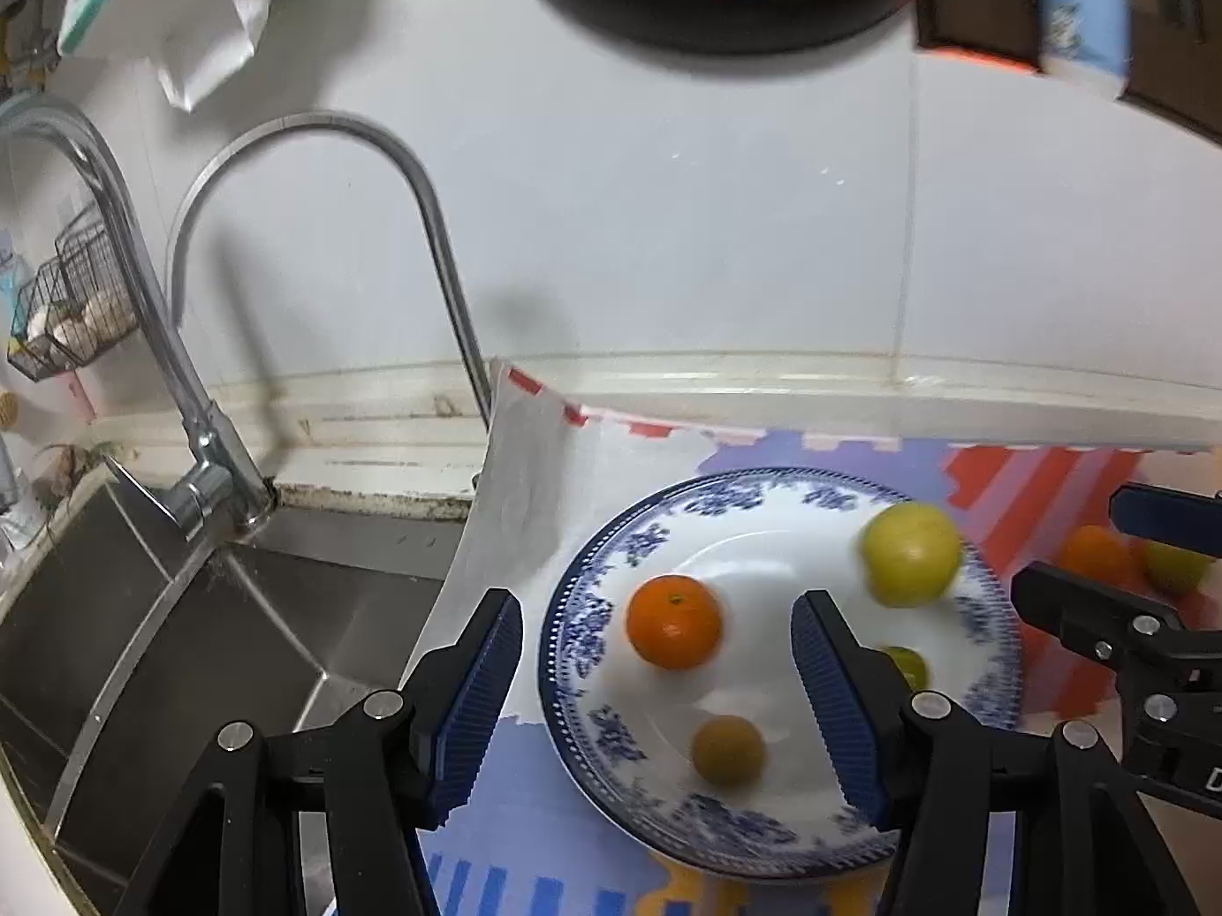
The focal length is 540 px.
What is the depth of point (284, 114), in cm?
24.6
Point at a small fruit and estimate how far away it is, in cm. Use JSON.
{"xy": [910, 545], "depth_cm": 21.7}
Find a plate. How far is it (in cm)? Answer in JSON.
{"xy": [762, 537], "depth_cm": 28.0}
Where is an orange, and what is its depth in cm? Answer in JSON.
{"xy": [674, 616], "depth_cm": 21.3}
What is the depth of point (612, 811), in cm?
16.7
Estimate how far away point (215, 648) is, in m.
0.272
